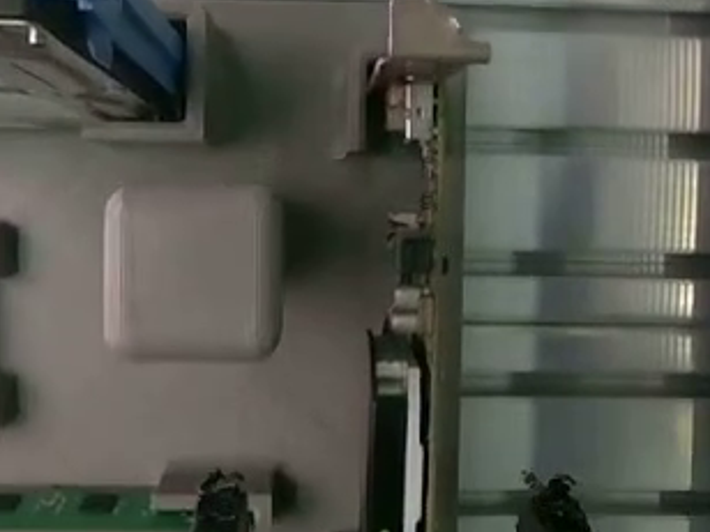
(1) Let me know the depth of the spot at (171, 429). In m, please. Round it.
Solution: about 0.29 metres
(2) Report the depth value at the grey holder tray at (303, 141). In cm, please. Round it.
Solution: about 28 centimetres
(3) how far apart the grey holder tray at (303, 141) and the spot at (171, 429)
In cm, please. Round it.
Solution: about 10 centimetres
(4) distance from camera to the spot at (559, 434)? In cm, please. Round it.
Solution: about 30 centimetres
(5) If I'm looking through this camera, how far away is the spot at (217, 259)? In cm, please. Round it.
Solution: about 15 centimetres
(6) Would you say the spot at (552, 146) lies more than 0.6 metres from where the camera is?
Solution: no
